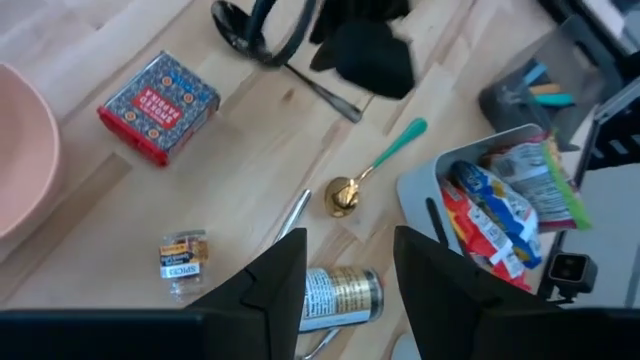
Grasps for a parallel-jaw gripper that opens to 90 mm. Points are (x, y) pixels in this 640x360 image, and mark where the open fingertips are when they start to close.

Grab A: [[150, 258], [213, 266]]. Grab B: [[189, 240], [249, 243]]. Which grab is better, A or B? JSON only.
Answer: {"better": "A", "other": "finger_hits_object"}

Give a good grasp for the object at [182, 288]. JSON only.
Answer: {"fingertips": [[149, 268], [219, 259]]}

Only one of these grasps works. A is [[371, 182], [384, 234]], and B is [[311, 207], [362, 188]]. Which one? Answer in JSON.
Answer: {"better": "B", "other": "misses"}

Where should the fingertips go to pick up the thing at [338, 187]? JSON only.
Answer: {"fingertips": [[329, 170], [345, 224]]}

